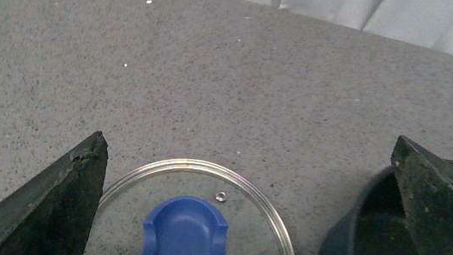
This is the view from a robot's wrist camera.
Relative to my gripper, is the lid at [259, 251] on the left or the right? right
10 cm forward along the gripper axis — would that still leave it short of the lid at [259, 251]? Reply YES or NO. NO
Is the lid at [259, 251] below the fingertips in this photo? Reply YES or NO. YES
